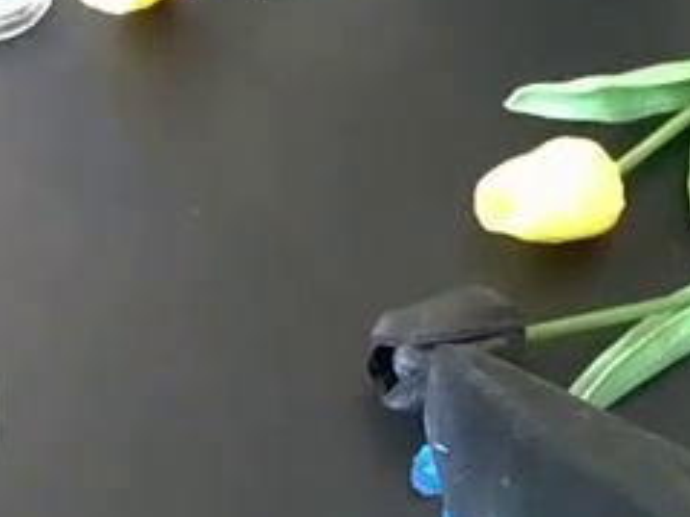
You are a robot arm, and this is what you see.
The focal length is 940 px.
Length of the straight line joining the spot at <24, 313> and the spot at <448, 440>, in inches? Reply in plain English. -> The distance is about 9.5 in.
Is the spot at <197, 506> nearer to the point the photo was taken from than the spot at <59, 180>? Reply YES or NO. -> YES
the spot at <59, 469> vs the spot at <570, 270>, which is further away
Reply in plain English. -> The spot at <570, 270> is further.
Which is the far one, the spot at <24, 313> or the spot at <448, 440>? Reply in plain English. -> The spot at <24, 313> is the farther one.
